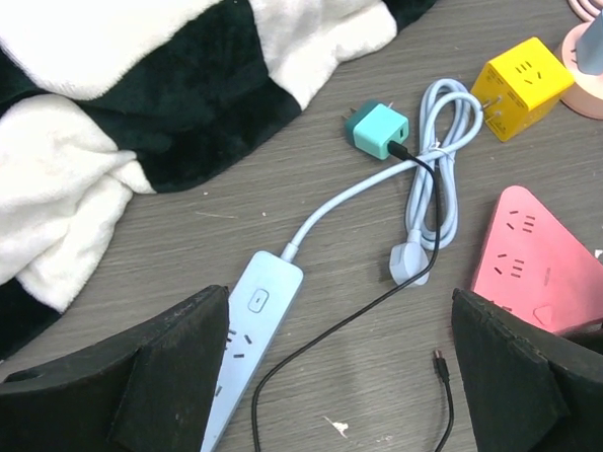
Seen from the camera, is the motion right or left when the hand shifts sideways from where the yellow cube @ (524, 81) is to where the teal adapter is?
left
Would a coin placed midway between the yellow cube @ (524, 81) and the teal adapter be on the right of the teal adapter in the photo?
yes
